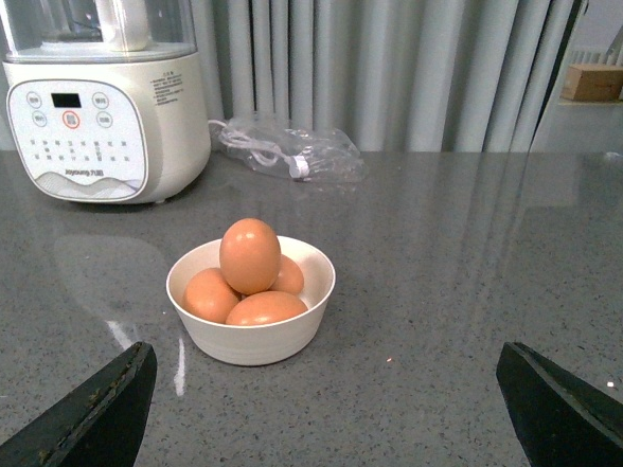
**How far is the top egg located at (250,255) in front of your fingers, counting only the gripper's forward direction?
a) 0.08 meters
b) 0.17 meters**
b

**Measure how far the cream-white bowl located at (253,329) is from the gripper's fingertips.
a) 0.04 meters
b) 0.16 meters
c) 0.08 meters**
b

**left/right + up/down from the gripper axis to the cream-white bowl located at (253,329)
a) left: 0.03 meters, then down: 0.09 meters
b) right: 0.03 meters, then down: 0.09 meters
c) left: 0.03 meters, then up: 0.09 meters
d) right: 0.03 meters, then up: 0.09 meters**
a

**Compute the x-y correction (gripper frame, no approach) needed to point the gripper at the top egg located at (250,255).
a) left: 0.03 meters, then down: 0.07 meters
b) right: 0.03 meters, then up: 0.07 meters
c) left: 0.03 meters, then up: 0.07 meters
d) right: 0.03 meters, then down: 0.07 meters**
a

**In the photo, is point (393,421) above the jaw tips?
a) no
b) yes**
a

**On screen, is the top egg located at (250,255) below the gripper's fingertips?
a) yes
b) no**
b

